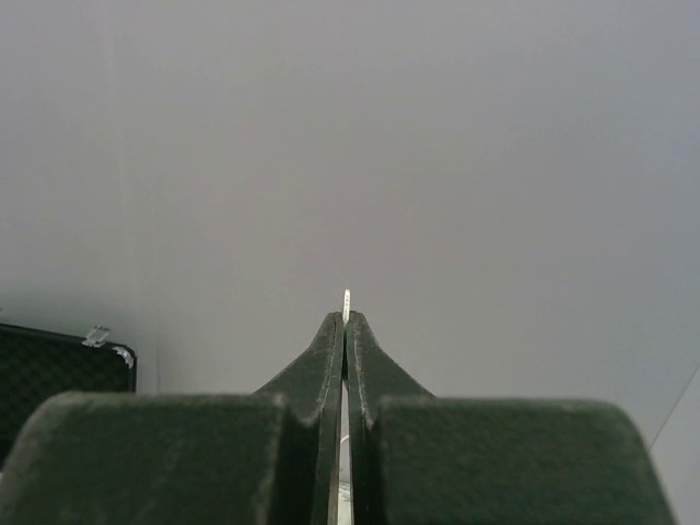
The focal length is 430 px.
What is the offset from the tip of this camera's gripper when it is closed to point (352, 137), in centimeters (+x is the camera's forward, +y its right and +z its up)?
(37.6, 0.4, 17.8)

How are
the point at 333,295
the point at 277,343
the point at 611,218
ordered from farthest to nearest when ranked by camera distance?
the point at 277,343, the point at 333,295, the point at 611,218

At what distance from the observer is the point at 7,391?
2.193 ft

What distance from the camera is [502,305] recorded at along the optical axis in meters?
0.59

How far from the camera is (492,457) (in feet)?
0.10

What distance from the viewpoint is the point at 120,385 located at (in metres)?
0.64

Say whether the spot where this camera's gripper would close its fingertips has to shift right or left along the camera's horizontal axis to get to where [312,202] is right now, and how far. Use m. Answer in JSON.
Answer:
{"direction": "left", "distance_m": 0.049}

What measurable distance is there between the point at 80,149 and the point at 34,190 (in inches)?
4.05

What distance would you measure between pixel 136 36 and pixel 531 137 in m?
0.48

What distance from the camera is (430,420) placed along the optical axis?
1.31 inches

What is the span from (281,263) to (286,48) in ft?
0.90

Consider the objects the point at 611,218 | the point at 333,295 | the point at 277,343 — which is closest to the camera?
the point at 611,218

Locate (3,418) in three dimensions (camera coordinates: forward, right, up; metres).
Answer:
(0.680, -0.554, -0.241)

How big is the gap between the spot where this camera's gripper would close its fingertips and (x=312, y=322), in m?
0.50

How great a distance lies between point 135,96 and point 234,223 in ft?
0.65

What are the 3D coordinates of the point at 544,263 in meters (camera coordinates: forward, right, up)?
(0.558, 0.253, 0.006)

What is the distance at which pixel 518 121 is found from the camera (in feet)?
1.61

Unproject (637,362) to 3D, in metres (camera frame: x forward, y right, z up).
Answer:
(0.599, 0.404, -0.134)

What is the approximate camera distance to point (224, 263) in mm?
618

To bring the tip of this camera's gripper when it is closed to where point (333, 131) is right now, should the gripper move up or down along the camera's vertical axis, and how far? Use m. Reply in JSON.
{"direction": "up", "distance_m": 0.185}

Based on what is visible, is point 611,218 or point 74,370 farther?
point 74,370

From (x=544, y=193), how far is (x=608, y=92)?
12.4cm

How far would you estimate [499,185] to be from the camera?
1.723ft

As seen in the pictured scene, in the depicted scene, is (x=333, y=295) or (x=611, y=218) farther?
(x=333, y=295)

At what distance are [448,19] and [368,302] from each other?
363 mm

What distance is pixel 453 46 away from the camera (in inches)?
18.43

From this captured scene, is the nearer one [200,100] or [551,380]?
[200,100]
